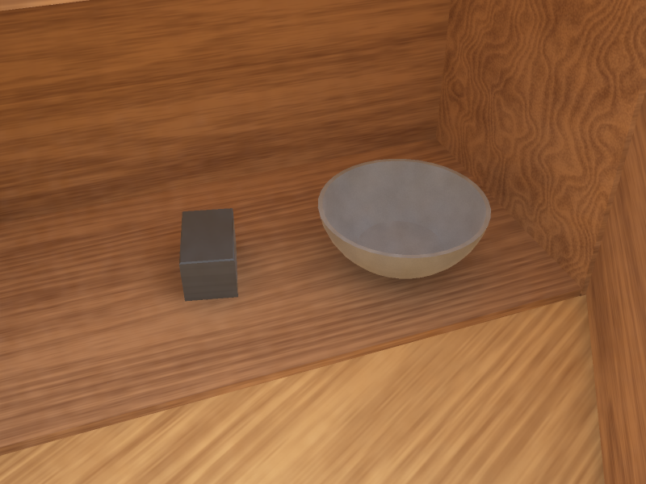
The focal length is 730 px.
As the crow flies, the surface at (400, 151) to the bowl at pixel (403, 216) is 4 in.
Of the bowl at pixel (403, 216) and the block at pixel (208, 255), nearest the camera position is the block.
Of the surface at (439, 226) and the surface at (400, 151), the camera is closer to the surface at (439, 226).
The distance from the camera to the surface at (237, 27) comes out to 20 in.
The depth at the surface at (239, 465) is 15 in.
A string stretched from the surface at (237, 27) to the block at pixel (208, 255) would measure 7 in.
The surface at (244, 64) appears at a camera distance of 21 in.
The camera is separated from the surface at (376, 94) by 23 in.
